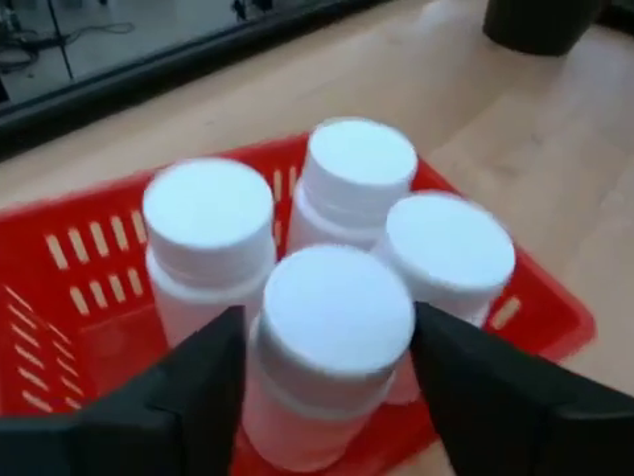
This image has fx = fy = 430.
Q: what is distance of the point at (592, 406) to the camera
[millimetres]
A: 59 millimetres
Q: Is the point at (559, 117) nearer to the camera than the point at (275, 279), or the other way round?
A: The point at (275, 279)
Q: How much is the distance from the point at (559, 117) to the point at (12, 64) (millimetres)?
A: 2190 millimetres
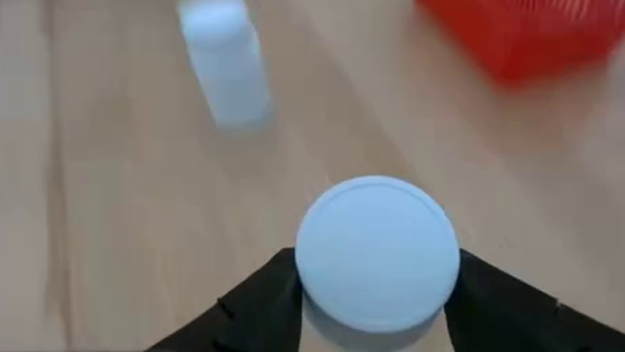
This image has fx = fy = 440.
Q: what is distance of the point at (43, 167) to the camera
[millimetres]
A: 272 millimetres
Q: Is the white cap seen at (376, 255) nearer to the camera than the point at (37, 290), or the other way round?
A: The white cap seen at (376, 255)
Q: How much is the distance from the white cap seen at (376, 255) to the point at (420, 282) (millimetres)?
A: 11 millimetres
